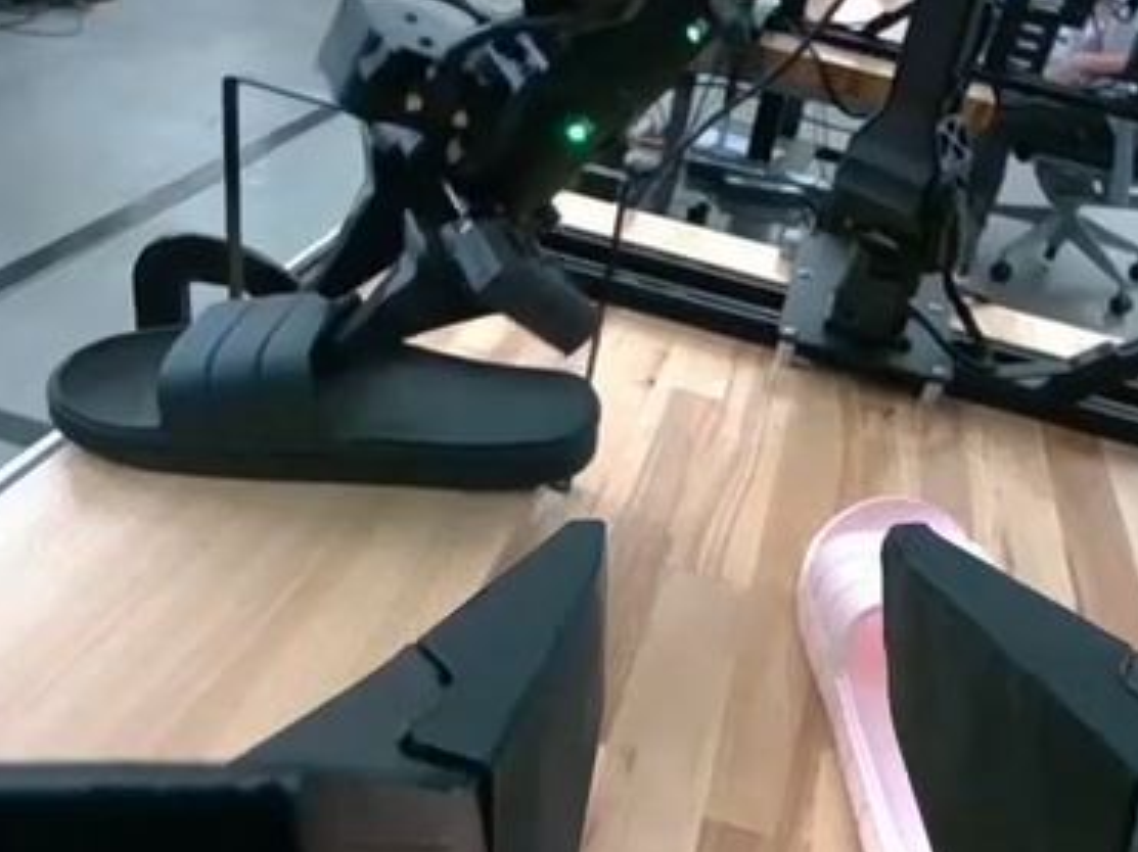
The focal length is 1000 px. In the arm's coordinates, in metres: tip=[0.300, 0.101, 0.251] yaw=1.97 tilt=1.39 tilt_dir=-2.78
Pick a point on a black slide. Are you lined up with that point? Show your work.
Black slide: at (222, 396)
Where the gripper would land if lowered straight down: below the picture
Gap right in the picture ≈ -0.180 m
Gap up in the picture ≈ 0.294 m
Picture right, in the arm's axes = (cos(yaw), sin(yaw)) = (cos(1.97), sin(1.97)) = (-0.389, 0.921)
Picture up, in the arm's axes = (-sin(yaw), cos(yaw)) = (-0.921, -0.389)
Move = gap right × picture right + gap up × picture up = -0.180 × (-0.389, 0.921) + 0.294 × (-0.921, -0.389) = (-0.201, -0.280) m
Goal = tip + move = (0.300, 0.101) + (-0.201, -0.280) = (0.099, -0.179) m
Distance to move = √((-0.201)² + (-0.280)²) = 0.345 m
Lined up (within 0.02 m)? 0.345 ≥ 0.02, so no
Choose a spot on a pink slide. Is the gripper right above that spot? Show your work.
Pink slide: at (841, 559)
Where the gripper would land if lowered straight down: below the picture
Gap right in the picture ≈ 0.120 m
Gap up in the picture ≈ 0.314 m
Picture right, in the arm's axes = (cos(yaw), sin(yaw)) = (cos(1.97), sin(1.97)) = (-0.389, 0.921)
Picture up, in the arm's axes = (-sin(yaw), cos(yaw)) = (-0.921, -0.389)
Move = gap right × picture right + gap up × picture up = 0.120 × (-0.389, 0.921) + 0.314 × (-0.921, -0.389) = (-0.336, -0.012) m
Goal = tip + move = (0.300, 0.101) + (-0.336, -0.012) = (-0.036, 0.089) m
Distance to move = √((-0.336)² + (-0.012)²) = 0.336 m
Lined up (within 0.02 m)? 0.336 ≥ 0.02, so no
